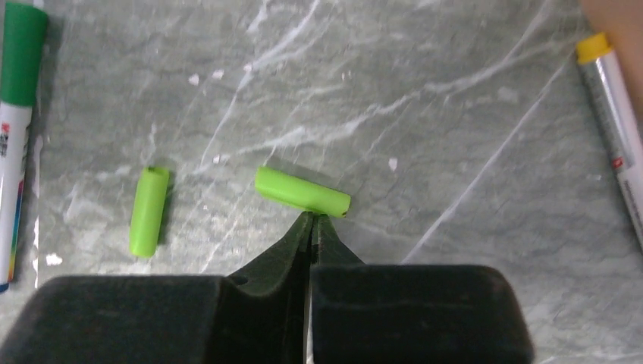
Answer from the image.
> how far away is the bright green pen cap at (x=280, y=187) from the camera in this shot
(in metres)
0.143
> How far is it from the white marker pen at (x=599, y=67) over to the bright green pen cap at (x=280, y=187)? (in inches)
5.2
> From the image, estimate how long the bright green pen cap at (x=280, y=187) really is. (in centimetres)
4.2
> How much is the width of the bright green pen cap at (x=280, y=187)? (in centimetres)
1.2
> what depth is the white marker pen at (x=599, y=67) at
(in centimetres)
12.3
